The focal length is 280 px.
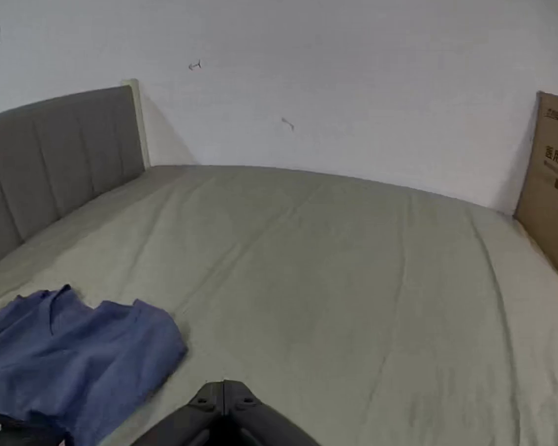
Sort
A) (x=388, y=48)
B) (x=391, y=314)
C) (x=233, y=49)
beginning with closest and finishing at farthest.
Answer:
(x=391, y=314), (x=388, y=48), (x=233, y=49)

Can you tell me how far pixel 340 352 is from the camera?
0.314 m

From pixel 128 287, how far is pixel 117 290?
0.061ft

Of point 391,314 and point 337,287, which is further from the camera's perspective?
point 337,287

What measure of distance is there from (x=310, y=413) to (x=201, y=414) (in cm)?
22.2

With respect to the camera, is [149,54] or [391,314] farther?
[149,54]

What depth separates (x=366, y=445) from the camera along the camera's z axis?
20.9cm

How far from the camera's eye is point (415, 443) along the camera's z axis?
20.8 cm

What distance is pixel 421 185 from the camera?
93.6 centimetres

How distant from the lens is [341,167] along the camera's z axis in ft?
3.205

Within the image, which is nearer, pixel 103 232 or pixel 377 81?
pixel 103 232

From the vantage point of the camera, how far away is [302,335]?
33.5 centimetres

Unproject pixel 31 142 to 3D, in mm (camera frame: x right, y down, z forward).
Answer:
(-622, -249, 520)

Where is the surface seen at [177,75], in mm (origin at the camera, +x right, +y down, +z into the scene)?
(-344, -564, 919)

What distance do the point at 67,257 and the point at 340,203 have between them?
0.665m

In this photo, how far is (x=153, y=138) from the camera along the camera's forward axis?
1.045 meters

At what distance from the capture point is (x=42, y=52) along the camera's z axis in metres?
0.888

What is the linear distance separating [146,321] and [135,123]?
915 millimetres

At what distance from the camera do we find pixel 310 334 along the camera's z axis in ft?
1.111

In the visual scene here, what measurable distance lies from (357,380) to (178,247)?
386 mm

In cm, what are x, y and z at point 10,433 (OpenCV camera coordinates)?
(-22.2, 17.4, 10.8)

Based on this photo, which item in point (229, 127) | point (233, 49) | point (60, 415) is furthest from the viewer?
point (229, 127)

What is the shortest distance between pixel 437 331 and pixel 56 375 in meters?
0.516
